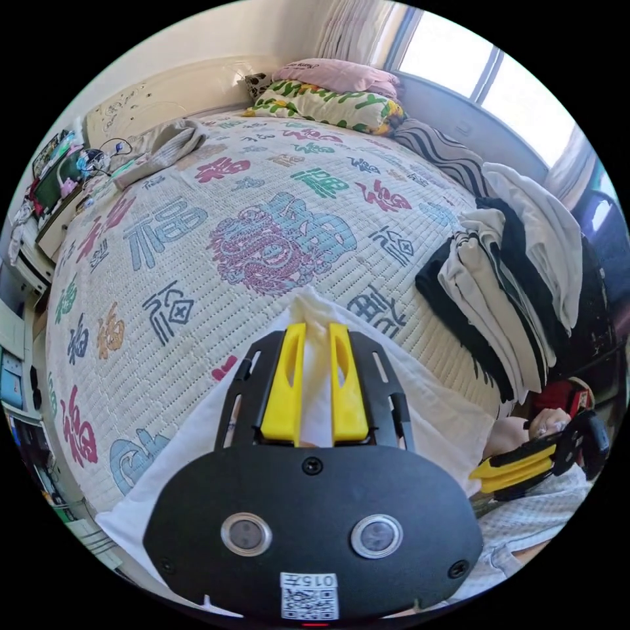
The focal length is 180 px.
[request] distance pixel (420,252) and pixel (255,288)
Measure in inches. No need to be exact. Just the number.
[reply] 12
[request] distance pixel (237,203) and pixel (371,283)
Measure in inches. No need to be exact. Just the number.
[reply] 11
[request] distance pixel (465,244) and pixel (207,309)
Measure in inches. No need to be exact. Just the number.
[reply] 14
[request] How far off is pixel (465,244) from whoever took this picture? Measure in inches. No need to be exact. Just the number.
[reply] 8
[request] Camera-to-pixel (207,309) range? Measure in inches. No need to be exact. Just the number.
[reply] 8
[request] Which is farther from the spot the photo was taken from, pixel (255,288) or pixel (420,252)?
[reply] pixel (420,252)
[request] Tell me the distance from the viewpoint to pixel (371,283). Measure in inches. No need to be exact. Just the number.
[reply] 10
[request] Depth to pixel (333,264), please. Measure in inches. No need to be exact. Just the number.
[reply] 10
